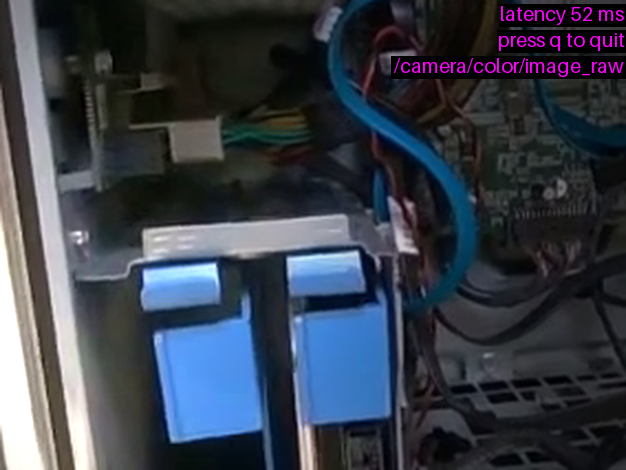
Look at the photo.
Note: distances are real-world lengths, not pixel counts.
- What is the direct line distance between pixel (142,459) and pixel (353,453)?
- ~3.0 inches.
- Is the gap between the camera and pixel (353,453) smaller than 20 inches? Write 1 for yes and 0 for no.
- 1
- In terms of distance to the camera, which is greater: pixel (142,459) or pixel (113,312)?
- Pixel (142,459).
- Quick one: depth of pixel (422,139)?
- ~8.8 inches.
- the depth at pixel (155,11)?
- ~9.2 inches.
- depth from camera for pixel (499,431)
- ~11.7 inches.
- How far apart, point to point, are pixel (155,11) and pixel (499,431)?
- ~7.0 inches.
